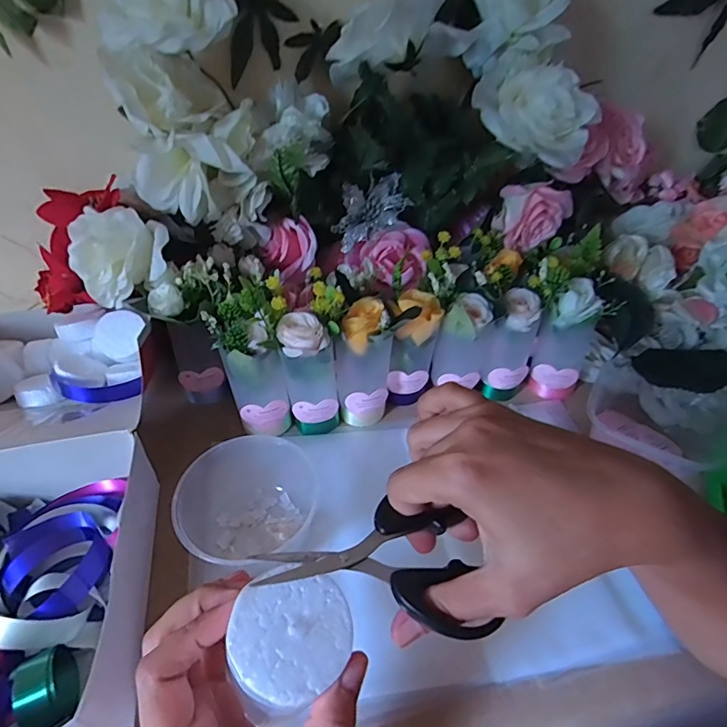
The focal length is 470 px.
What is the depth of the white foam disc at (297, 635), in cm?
19.2
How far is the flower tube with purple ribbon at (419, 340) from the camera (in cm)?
48.5
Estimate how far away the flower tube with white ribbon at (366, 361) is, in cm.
46.9
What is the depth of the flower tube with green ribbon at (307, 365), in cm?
45.4
